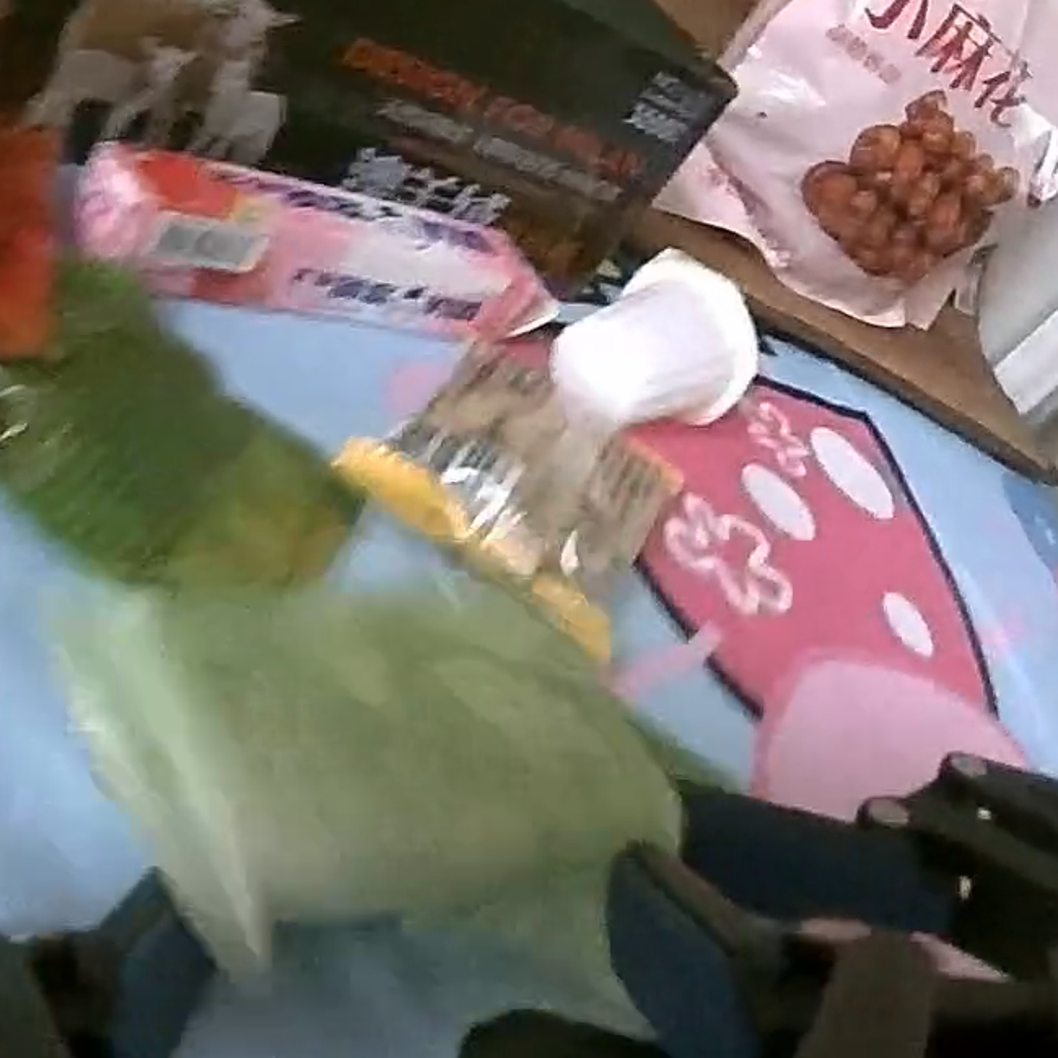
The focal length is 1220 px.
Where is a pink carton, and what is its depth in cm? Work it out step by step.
Location: (303, 248)
Endpoints: (296, 314), (325, 189)
Apparent size = √((325 − 296)² + (314 − 189)²) = 128 px
Real size ≈ 2.9 cm
Distance = focal length × real size / apparent size = 1220 × 2.9 / 128 = 27.6 cm
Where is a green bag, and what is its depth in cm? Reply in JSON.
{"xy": [144, 450], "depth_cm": 20.0}
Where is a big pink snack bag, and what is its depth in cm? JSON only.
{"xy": [941, 93], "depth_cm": 42.1}
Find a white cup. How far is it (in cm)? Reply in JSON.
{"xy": [655, 350], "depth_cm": 30.3}
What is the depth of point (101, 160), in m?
0.227
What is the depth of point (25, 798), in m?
0.158
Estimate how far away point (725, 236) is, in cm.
47.3
